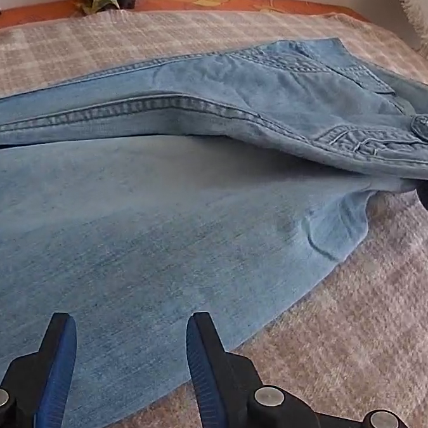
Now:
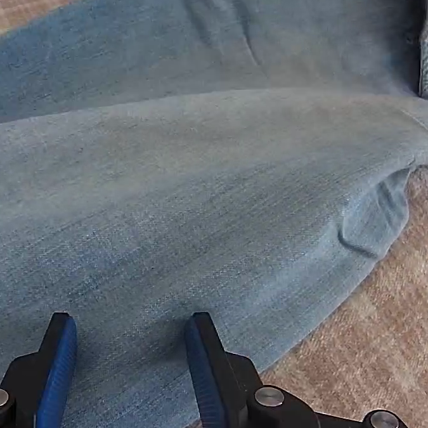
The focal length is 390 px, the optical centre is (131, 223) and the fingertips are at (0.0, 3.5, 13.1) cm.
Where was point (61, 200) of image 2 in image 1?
[87, 207]
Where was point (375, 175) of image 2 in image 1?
[339, 195]
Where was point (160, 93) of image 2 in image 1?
[169, 128]
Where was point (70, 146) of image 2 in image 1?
[94, 165]
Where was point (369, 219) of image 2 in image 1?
[332, 231]
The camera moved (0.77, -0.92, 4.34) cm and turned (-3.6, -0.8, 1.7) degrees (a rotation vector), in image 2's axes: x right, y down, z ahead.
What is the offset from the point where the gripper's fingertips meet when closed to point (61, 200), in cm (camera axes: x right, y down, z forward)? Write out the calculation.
Same point in image 1: (87, 207)
Lens distortion: small
With the camera's turn undone = (87, 207) rotated by (3.6, 0.8, -1.7) degrees = (92, 184)
Parallax in x = 92 - 61 = 31 px
Pixels from centre = 92 - 131 = -39 px
Depth = (focal length * move right - pixels from centre * move ahead) / parallax = (390 * 0.77 - (-39) * 4.34) / 31 = (300.3 - (-169.26)) / 31 = 469.56 / 31 = 15.1 cm
Right of the camera = (x - centre x) * depth / focal length = (61 - 131) * 15.1 / 390 = -2.7 cm
Down from the camera = (y - centre y) * depth / focal length = (200 - 223) * 15.1 / 390 = -0.9 cm
From the fingertips = (right, down, depth) - fingertips = (-2.7, -0.9, 15.1) - (0.0, 3.5, 13.1) = (-2.7, -4.4, 2.0) cm
Would the fingertips close on that exact spot? no
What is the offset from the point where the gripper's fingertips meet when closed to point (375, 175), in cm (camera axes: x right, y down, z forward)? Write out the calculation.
Same point in image 1: (339, 195)
Lens distortion: too large to triangulate
Depth by eye ~ 14.7 cm
Right of the camera ~ 10.8 cm
Down from the camera ~ -2.1 cm
From the fingertips = (right, down, depth) - fingertips = (10.8, -2.1, 14.7) - (0.0, 3.5, 13.1) = (10.8, -5.6, 1.6) cm
Would the fingertips close on that exact spot? no
